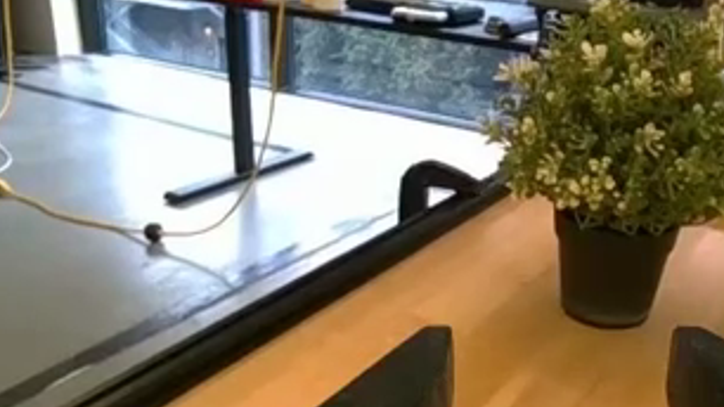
How far does the point at 199,145 sit from the point at 398,105? (Unit: cm)
The 3D distance between the point at 398,105 and the point at 199,145 comes to 100 centimeters.
How far does the point at 150,181 sit from the point at 613,341? (Unit: cm)
The 3D distance between the point at 613,341 and the point at 150,181 comes to 294 centimeters.
How far does the point at 8,110 sit from the point at 162,282? (Unit: cm)
The 3D distance between the point at 162,282 and the point at 8,110 comes to 222 centimeters.
Estimate the camera's range to the point at 8,110. (Unit: cm)
In this image, the depth of the point at 8,110 is roughly 420 centimeters.
